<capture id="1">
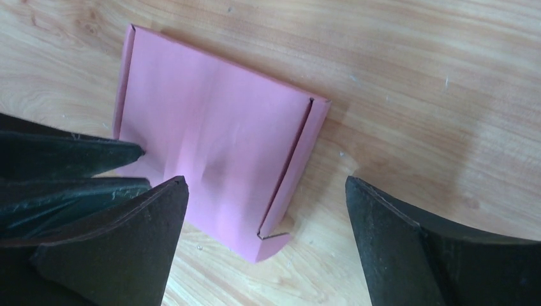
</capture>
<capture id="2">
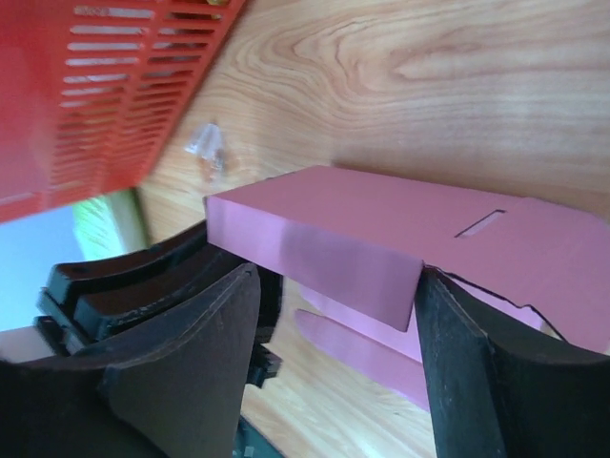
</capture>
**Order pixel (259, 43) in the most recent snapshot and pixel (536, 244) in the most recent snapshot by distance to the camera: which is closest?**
Going with pixel (536, 244) in the most recent snapshot.

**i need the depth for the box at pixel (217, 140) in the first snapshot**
151 millimeters from the camera.

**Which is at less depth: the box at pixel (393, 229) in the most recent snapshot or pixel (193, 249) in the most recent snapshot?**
The box at pixel (393, 229) in the most recent snapshot.

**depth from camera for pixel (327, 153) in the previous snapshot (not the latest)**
The depth is 154 millimeters.

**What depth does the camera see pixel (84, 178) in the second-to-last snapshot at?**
The depth is 137 millimeters.

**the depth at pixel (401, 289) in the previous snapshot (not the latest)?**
Pixel (401, 289) in the previous snapshot (not the latest) sits about 89 millimeters away.

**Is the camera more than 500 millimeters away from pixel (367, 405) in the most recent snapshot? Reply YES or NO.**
NO.

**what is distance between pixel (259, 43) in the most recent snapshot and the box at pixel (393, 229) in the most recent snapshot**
198 millimeters or so.

